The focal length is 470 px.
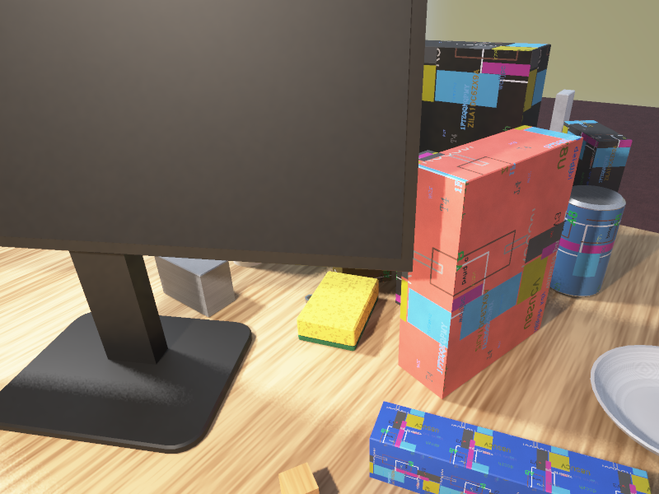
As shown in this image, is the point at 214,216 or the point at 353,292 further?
the point at 353,292

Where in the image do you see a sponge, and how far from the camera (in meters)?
[338,310], 0.509 meters

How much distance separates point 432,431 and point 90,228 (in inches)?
12.63

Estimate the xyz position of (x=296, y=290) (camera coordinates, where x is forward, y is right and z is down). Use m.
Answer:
(0.600, -0.043, 0.056)

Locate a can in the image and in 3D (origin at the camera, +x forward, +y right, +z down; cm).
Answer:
[586, 240], at (52.2, 28.9, -0.7)

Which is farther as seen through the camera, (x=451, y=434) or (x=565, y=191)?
(x=565, y=191)

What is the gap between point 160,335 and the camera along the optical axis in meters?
0.48

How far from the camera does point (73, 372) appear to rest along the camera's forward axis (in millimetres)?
470

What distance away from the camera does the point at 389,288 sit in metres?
0.59

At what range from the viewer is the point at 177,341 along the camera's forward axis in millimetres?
506

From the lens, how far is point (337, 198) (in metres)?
0.34

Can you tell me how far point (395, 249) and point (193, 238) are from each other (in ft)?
0.54

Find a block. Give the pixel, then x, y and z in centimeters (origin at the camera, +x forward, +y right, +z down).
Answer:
(197, 282), at (53.7, -15.3, 4.1)

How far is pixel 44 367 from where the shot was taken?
478 millimetres

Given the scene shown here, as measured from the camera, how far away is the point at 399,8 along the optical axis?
0.888ft

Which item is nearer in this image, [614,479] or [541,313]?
[614,479]

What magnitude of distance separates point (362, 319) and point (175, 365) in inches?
7.83

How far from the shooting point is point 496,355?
18.48 inches

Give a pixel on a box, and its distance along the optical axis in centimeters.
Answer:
(483, 251), 37.8 centimeters

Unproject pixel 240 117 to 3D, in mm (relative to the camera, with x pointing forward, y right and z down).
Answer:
(320, -62, -89)

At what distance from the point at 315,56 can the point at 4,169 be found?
0.902 feet
